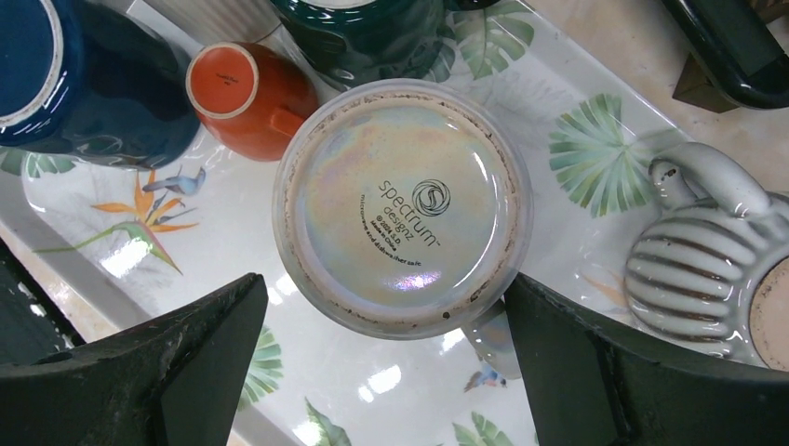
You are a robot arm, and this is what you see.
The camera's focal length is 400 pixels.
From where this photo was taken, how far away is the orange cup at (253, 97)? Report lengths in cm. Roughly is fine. 19 centimeters
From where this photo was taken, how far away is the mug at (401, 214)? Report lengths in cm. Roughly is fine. 13 centimeters
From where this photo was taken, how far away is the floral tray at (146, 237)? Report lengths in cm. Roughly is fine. 26 centimeters
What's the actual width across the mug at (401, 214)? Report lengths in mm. 82 millimeters
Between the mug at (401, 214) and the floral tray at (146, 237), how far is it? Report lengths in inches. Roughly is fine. 8 inches
